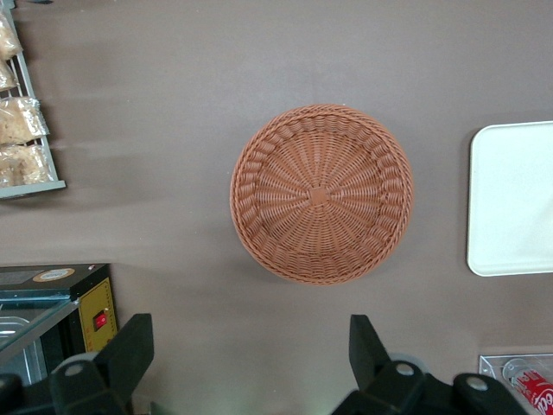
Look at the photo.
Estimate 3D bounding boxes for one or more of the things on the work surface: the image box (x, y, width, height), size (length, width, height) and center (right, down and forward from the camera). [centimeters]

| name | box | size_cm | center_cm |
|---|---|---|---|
| round wicker basket | [231, 105, 182, 179] | [28.4, 28.2, 6.0] | [7.1, -1.7, 56.2] |

